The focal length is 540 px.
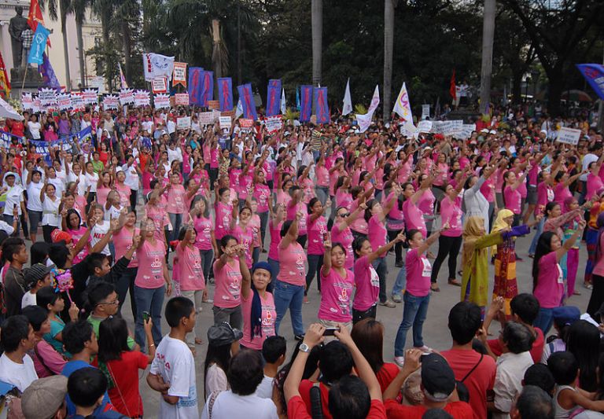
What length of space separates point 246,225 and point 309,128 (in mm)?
10921

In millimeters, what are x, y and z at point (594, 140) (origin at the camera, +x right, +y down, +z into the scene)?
(7691, -1822, 14219)

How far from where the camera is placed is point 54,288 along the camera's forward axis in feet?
14.7

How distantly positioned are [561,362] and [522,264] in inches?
246

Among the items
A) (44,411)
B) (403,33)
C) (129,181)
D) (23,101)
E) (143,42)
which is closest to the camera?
(44,411)

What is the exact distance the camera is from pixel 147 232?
569 cm

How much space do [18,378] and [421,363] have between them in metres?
2.50

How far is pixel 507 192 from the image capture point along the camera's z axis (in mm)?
9234

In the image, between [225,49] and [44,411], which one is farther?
[225,49]

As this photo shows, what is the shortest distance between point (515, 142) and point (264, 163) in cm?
738

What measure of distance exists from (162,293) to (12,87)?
89.5 feet

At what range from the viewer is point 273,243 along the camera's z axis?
7199 mm

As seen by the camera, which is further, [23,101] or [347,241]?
[23,101]

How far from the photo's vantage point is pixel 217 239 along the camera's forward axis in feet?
26.9

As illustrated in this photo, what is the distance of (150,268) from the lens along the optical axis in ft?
18.4

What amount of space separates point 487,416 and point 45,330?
3.17 metres

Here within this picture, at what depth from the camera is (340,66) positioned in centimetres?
2919

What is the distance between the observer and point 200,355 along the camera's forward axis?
19.1 feet

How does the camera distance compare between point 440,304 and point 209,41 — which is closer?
point 440,304

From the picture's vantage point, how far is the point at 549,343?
13.3 feet

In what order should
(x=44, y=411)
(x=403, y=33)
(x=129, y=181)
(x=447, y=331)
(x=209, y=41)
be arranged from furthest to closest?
(x=209, y=41)
(x=403, y=33)
(x=129, y=181)
(x=447, y=331)
(x=44, y=411)

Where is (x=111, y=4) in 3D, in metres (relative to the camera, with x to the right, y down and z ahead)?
(-12.34, -13.28, 34.94)

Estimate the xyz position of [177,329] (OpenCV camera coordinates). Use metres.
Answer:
(-0.84, 0.81, 3.63)
